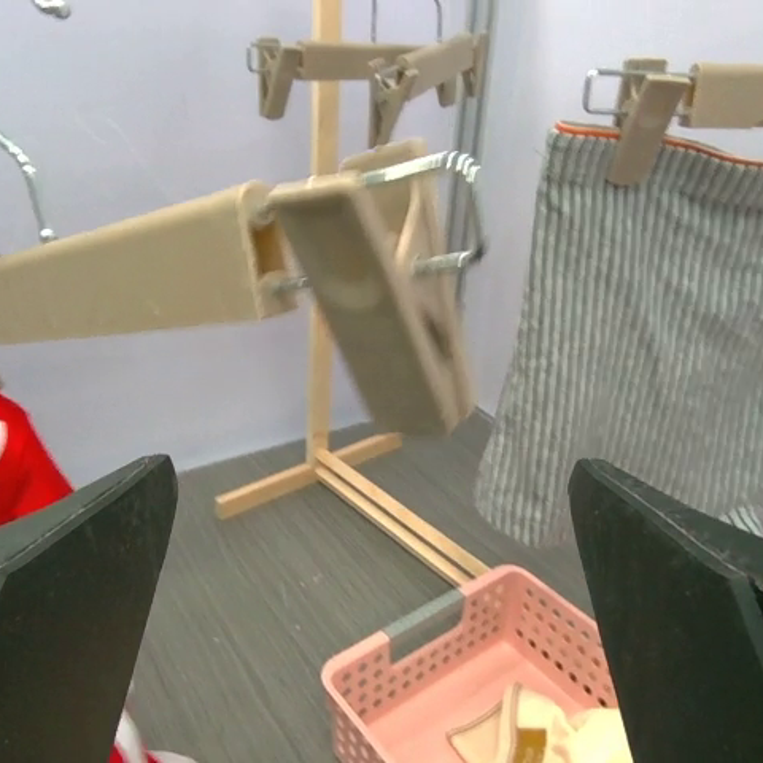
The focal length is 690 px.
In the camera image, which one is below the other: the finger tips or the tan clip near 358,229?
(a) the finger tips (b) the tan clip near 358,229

(a)

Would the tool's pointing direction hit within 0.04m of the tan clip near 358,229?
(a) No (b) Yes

(a)

